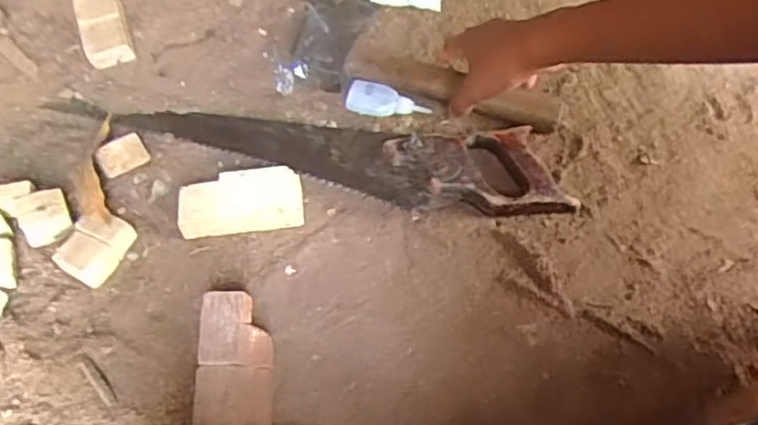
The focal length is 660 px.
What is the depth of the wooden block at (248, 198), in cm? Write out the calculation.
Endpoints: (177, 209), (303, 195)
Real size: about 11.0 cm
Size in pixels = sqrt((303 - 177)^2 + (209 - 195)^2) = 127 px
Depth = focal length * real size / size in pixels = 660 * 11.0 / 127 = 57.2 cm
